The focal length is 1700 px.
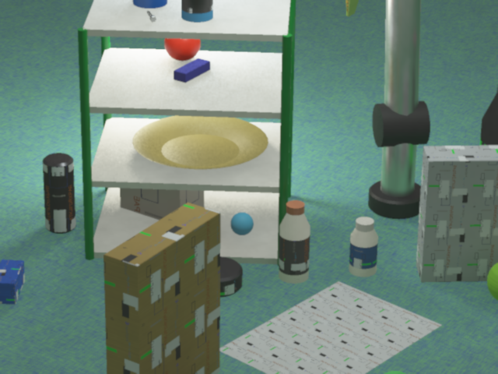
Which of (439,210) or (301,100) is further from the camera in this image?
(301,100)

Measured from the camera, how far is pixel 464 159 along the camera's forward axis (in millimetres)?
2730

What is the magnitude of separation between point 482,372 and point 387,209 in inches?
20.68

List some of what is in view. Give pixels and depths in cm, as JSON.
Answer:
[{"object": "plate", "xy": [200, 142], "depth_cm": 295.6}, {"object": "ball", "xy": [242, 224], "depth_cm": 291.4}]

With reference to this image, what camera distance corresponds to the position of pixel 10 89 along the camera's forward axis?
3551 mm

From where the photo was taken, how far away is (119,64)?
2.932 m

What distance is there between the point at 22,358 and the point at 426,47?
5.013ft

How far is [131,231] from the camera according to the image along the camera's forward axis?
294.9 centimetres

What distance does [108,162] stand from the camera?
9.466 ft

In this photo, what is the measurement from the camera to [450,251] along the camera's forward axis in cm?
279.5

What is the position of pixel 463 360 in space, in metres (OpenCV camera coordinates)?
(0.327, 0.264, 2.597)

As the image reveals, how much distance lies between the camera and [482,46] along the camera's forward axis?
381.1cm

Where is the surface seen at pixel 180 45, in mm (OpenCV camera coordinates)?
(-116, -242, 2914)

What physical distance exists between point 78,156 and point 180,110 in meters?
0.546

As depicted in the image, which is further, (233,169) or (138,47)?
(138,47)

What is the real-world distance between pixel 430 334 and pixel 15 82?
1283 millimetres

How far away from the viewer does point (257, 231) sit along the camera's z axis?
9.684ft

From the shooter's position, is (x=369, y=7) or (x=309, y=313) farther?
(x=369, y=7)
